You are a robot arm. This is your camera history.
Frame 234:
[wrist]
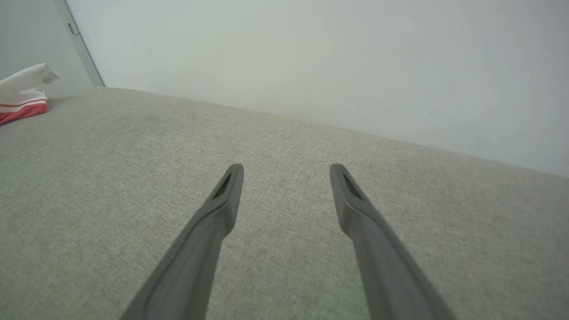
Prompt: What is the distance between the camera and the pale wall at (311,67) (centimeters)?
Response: 42.1cm.

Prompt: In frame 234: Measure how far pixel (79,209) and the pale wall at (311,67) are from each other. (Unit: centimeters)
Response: 39.9cm.

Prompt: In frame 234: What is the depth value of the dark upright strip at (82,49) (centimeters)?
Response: 70.3cm.

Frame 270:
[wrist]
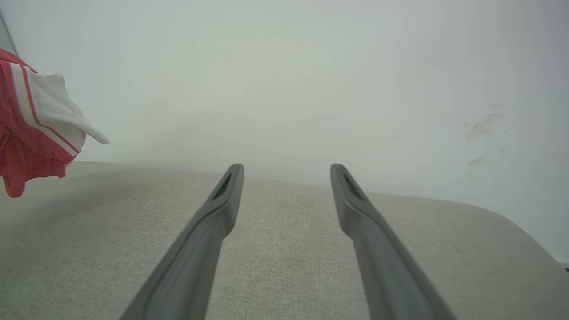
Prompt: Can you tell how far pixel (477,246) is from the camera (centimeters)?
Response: 31.1cm.

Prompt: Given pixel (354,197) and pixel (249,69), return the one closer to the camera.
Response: Pixel (354,197).

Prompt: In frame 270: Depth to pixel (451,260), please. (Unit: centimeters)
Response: 28.5cm.

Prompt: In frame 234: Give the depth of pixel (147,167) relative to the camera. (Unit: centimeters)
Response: 19.7cm.

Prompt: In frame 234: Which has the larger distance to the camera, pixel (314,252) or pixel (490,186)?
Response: Pixel (490,186).

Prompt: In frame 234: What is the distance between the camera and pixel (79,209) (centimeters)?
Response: 15.7cm.

